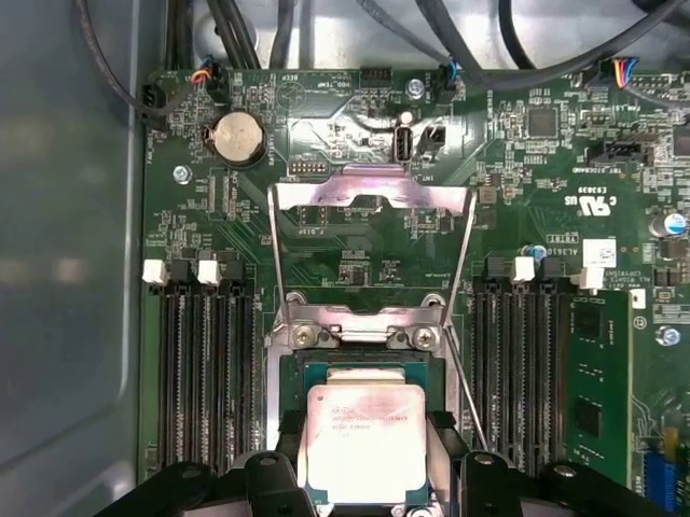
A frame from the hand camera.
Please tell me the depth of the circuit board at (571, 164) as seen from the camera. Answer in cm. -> Looks like 17.1 cm.
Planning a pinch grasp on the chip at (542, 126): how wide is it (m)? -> It measures about 0.012 m.
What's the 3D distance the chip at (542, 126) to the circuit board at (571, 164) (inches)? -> Estimated: 0.8 in.
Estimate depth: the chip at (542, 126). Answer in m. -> Roughly 0.172 m.
